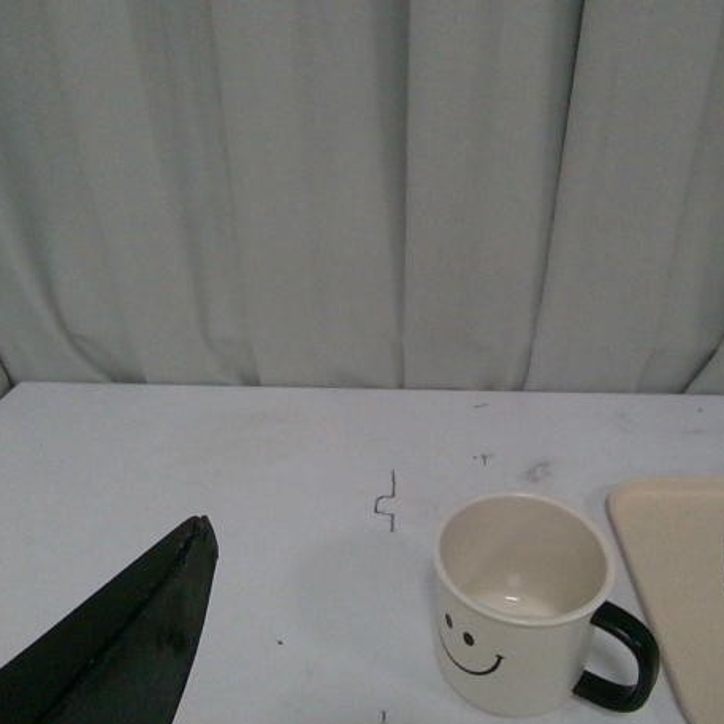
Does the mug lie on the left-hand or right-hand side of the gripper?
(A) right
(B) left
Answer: (A)
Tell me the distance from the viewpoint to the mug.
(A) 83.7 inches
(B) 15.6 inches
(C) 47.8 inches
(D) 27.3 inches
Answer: (B)
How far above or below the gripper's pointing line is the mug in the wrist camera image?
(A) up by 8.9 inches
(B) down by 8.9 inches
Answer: (B)
